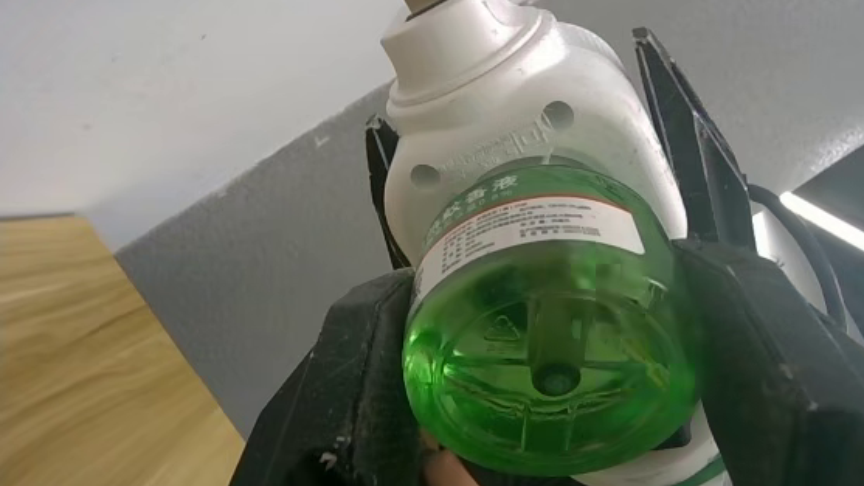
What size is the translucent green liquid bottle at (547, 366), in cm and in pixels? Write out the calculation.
Real span ≈ 4.7 cm
Opposite edges: (522, 168), (562, 474)
Span in pixels = √((562 - 522)² + (474 - 168)²) = 309 px
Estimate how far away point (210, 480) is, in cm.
39.7
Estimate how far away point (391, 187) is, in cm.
11.1
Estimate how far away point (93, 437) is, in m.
0.324
